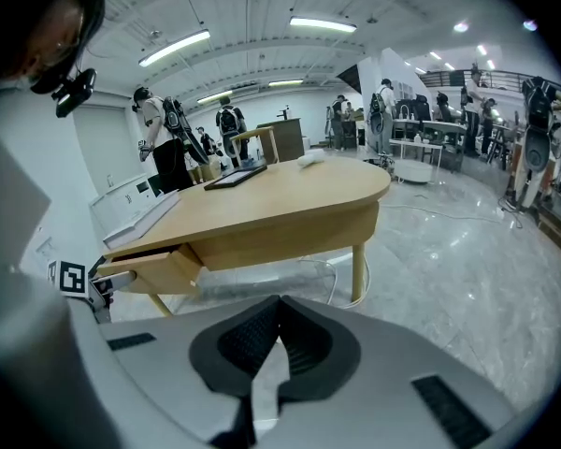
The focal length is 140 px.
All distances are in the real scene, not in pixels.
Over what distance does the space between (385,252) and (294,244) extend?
60.6cm

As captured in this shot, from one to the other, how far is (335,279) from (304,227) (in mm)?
423

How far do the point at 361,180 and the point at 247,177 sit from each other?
0.34 metres

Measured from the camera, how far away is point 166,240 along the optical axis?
220mm

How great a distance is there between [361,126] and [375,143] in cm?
54.6

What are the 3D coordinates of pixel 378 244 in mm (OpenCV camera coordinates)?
(518, 105, 656)

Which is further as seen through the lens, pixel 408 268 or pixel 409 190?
pixel 409 190

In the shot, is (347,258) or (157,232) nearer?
(157,232)

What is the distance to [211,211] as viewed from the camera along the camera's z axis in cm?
27.7

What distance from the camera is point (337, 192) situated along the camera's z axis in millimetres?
234

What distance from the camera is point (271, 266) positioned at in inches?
27.46

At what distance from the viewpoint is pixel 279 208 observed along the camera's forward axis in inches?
8.79

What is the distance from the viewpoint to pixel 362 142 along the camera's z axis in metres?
2.99

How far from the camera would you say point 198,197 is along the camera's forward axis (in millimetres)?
403

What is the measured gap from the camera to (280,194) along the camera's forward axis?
27.4 centimetres

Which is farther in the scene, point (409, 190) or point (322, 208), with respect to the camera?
point (409, 190)

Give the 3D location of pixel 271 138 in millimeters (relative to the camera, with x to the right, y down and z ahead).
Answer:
(-73, -683, 1031)

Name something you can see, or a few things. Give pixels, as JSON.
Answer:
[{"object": "drawer", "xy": [158, 267]}]
